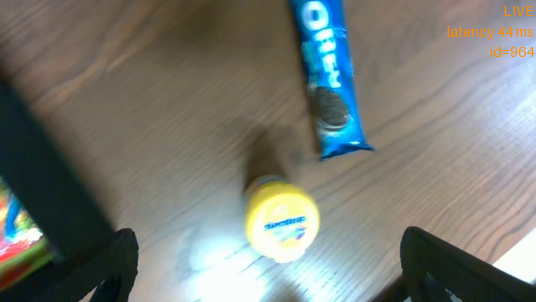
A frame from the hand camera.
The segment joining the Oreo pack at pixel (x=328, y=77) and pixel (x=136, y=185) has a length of 22.4 cm.
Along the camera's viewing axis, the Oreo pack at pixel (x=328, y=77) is 25.9 cm out.
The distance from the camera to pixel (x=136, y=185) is 28.2 cm.
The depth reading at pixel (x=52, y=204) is 21.9 cm.
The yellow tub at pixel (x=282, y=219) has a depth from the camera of 20.4 cm.
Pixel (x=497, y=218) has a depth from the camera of 33.3 cm.
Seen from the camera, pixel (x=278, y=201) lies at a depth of 20.5 cm.
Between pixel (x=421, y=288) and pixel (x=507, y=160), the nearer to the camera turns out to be pixel (x=421, y=288).
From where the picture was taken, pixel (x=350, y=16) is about 30.0 cm away.
